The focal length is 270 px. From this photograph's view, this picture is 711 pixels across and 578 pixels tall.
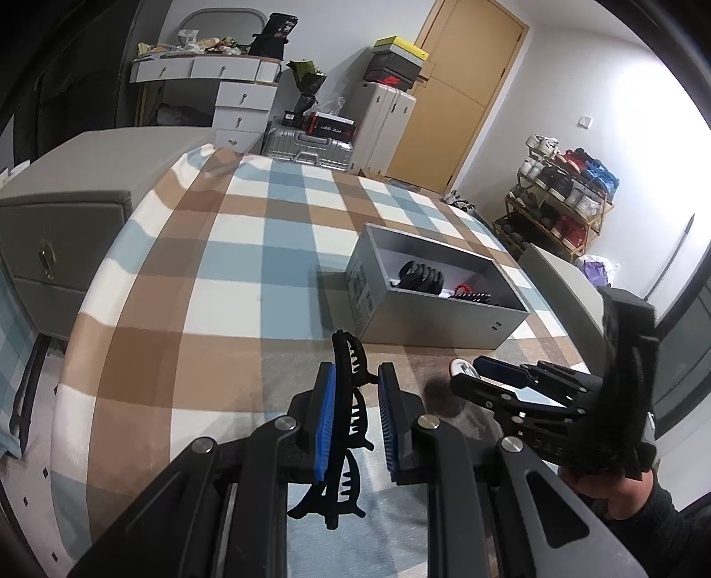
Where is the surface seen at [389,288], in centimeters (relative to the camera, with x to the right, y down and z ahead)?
(2.4, -1.1, 19.8)

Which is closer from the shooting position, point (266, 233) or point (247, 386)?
point (247, 386)

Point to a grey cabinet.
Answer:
[66, 213]

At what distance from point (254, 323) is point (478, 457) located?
192 millimetres

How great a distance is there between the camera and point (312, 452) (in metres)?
0.070

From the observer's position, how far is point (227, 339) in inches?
7.60

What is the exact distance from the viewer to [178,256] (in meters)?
0.232

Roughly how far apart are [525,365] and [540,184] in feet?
5.337

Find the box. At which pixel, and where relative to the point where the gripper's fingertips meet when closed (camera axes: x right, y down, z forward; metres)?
(435, 320), offset (0.070, -0.021, 0.102)

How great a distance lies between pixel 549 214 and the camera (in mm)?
1318

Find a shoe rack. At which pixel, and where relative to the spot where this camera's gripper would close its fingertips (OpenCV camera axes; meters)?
(569,200), offset (1.223, -0.631, 1.005)

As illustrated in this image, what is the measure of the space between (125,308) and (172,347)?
65mm

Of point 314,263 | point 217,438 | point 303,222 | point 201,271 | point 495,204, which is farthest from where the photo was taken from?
point 495,204

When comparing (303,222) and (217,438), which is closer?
(217,438)

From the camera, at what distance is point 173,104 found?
119.3 cm

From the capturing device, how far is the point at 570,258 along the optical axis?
1191 millimetres

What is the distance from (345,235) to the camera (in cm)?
36.3

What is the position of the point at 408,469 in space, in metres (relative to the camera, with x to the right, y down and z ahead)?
(0.014, 0.046, 0.065)

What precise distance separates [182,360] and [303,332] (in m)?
0.102

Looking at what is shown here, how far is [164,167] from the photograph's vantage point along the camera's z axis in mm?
272
